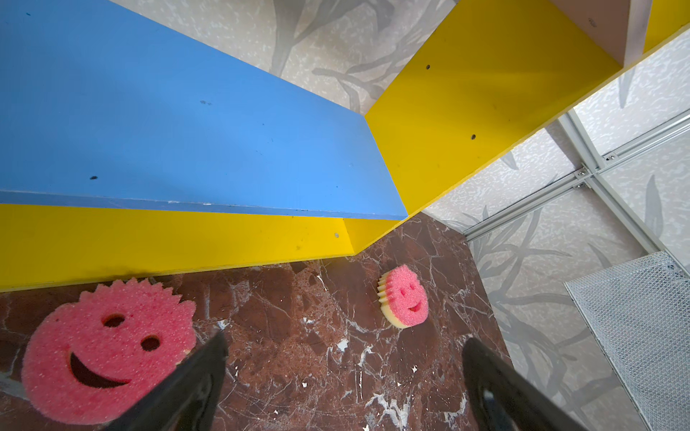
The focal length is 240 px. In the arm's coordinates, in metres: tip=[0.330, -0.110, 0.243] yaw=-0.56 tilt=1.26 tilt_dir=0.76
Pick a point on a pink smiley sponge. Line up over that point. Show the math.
Pink smiley sponge: at (403, 301)
Going straight down, the gripper lands at: (251, 385)
Error right in the image ≈ 0.283 m
Error up in the image ≈ 0.146 m
Image right, in the arm's axes = (cos(yaw), sin(yaw)) = (cos(-0.56), sin(-0.56)) = (0.847, -0.531)
Image up, in the arm's axes = (-sin(yaw), cos(yaw)) = (0.531, 0.847)
Move = error right · image right + error up · image up = 0.283 · (0.847, -0.531) + 0.146 · (0.531, 0.847) = (0.317, -0.027) m
Target = tip + move = (0.330, -0.110) + (0.317, -0.027) = (0.647, -0.137) m
Length of the move = √(0.317² + (-0.027)²) = 0.318 m
Already lined up (within 0.02 m)? 0.318 ≥ 0.02, so no
